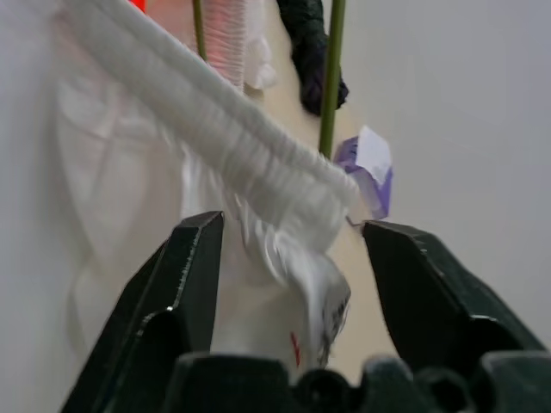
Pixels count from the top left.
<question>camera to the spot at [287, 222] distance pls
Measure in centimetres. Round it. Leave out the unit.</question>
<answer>10</answer>
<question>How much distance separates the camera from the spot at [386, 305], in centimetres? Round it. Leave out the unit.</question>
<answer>8</answer>
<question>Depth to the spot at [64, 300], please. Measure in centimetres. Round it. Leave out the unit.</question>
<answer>16</answer>
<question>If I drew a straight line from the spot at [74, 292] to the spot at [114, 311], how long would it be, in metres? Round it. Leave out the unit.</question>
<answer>0.13</answer>
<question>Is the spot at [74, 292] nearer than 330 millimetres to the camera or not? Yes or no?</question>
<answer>Yes</answer>
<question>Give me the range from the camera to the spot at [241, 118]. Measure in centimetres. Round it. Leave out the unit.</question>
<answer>10</answer>
